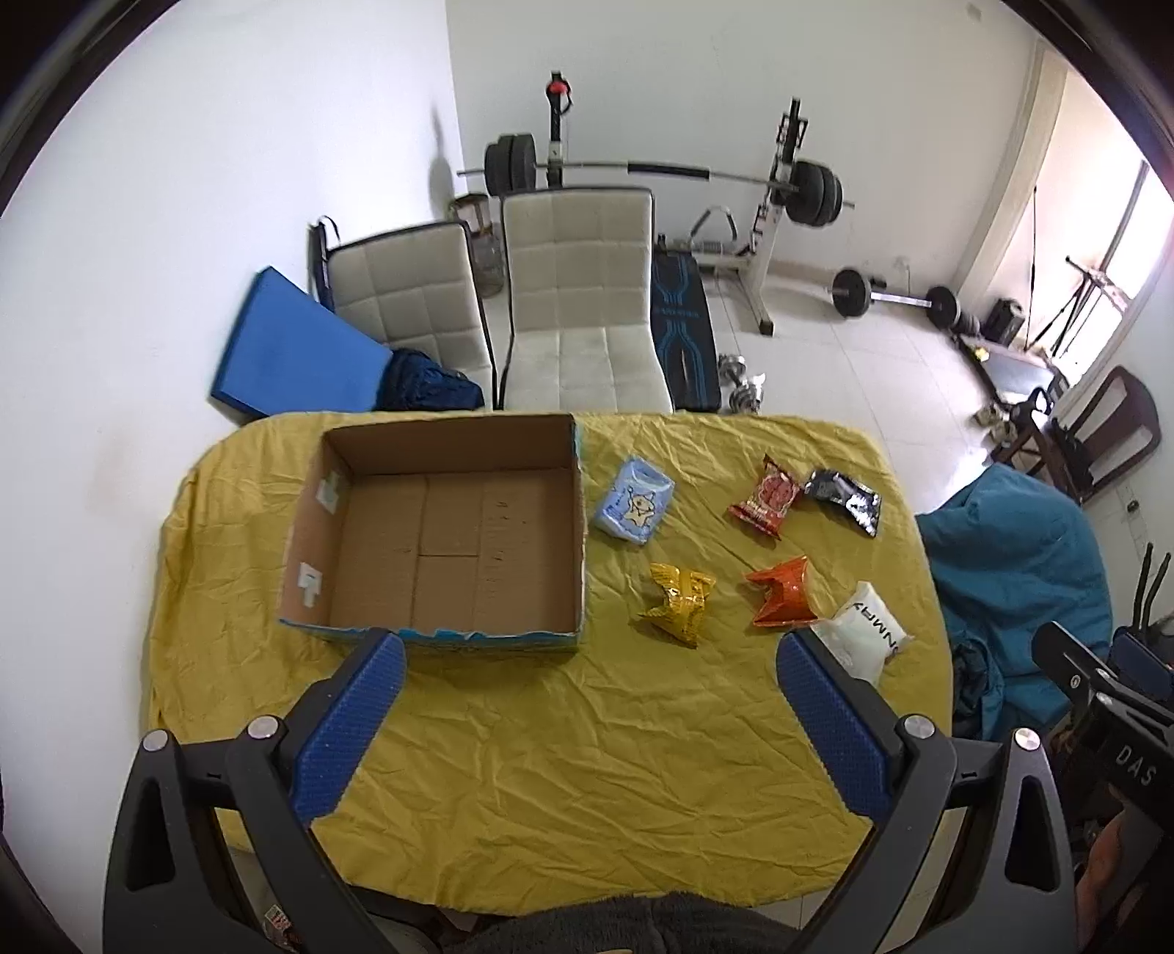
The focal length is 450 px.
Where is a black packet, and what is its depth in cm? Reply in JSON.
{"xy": [837, 488], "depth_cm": 57.7}
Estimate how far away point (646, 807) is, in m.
0.404
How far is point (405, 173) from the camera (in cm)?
118.4
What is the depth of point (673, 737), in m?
0.442
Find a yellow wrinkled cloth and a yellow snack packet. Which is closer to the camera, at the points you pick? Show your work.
Yellow wrinkled cloth: pixel (519, 783), depth ≈ 41.4 cm
Yellow snack packet: pixel (687, 588), depth ≈ 50.6 cm
Comparison: 41.4 < 50.6
Closer to the camera: yellow wrinkled cloth
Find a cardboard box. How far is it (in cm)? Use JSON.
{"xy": [438, 531], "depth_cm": 56.0}
